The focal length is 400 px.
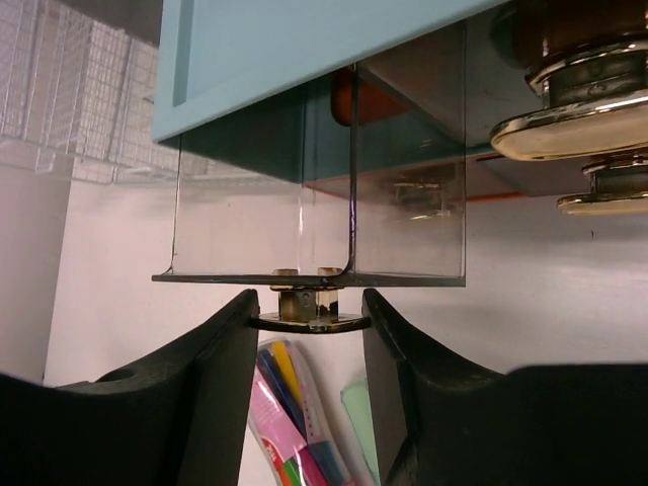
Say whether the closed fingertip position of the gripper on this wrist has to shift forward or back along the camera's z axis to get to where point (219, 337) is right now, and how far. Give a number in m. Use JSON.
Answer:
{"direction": "back", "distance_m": 0.053}

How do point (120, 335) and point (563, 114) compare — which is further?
point (120, 335)

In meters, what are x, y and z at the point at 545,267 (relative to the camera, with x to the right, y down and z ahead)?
(0.101, 0.010, 0.183)

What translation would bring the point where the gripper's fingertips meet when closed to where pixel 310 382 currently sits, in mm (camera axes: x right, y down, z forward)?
(-5, 66, 102)

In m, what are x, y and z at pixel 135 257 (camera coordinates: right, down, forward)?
(-0.225, 0.014, 0.468)

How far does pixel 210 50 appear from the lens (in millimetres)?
118

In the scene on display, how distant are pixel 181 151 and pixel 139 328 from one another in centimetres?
36.7

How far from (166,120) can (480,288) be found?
0.161 m

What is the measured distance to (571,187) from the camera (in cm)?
16.4

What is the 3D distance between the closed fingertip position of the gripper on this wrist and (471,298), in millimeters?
97

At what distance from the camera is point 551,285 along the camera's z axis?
0.593ft

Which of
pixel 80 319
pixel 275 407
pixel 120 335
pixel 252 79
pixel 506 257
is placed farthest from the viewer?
pixel 80 319

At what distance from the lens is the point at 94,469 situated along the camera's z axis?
36 mm

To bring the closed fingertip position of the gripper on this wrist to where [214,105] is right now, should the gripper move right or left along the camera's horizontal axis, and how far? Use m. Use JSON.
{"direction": "left", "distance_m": 0.025}

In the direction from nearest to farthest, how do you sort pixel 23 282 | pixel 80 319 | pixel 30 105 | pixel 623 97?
pixel 623 97 < pixel 30 105 < pixel 80 319 < pixel 23 282

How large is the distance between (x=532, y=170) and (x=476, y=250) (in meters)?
0.068

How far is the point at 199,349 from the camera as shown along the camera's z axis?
0.089m

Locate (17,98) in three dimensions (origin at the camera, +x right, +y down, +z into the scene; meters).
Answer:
(-0.208, -0.099, 0.267)

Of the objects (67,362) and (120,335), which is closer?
(120,335)

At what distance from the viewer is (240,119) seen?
0.147 meters

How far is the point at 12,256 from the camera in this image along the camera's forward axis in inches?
27.67

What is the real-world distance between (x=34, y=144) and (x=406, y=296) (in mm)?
274

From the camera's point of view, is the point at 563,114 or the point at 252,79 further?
the point at 252,79

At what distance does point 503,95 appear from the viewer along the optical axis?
0.302 ft

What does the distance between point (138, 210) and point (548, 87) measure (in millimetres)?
479

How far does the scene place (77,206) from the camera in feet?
2.049

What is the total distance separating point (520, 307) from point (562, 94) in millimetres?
134
